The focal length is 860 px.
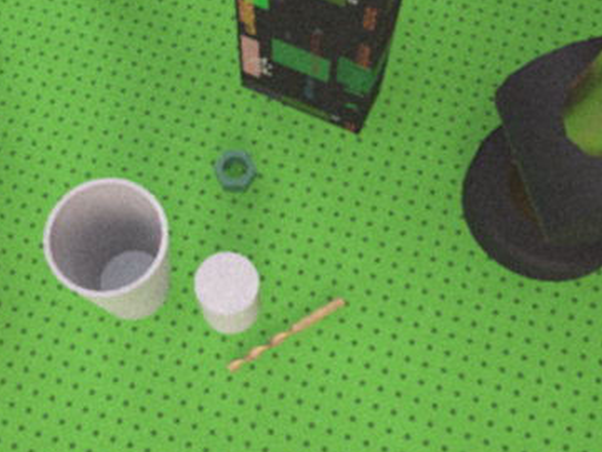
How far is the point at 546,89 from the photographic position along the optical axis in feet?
1.560

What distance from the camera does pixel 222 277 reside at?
0.513m

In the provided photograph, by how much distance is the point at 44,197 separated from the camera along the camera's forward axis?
0.584m

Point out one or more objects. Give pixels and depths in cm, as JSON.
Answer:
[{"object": "nut", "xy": [229, 160], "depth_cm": 58.8}]

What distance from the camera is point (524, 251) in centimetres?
54.4

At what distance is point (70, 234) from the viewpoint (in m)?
0.501

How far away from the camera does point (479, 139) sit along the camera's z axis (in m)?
0.607

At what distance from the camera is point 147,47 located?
2.049ft
